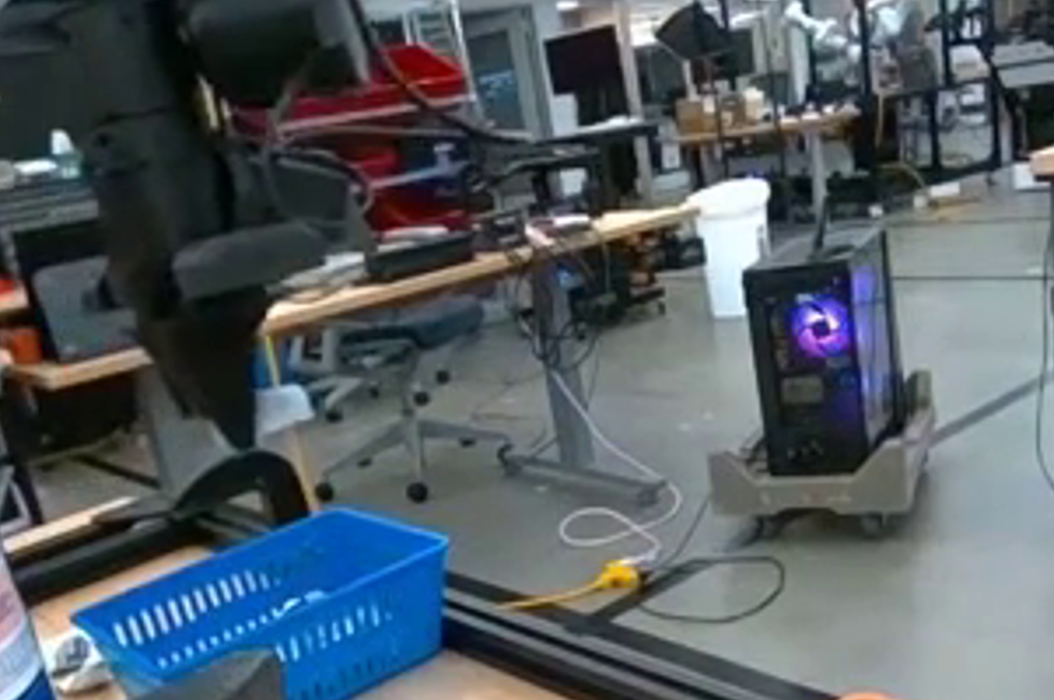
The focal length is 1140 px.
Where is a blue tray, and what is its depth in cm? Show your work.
Location: (369, 631)
Opposite edges: (127, 692), (444, 561)
Size in pixels = √((444 - 127)² + (692 - 561)²) = 343 px
Actual size ≈ 15.3 cm
Depth = focal length · actual size / size in pixels = 1140 · 15.3 / 343 = 50.9 cm
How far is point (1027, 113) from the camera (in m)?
4.442
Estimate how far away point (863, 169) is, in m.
4.669
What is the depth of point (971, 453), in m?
2.846
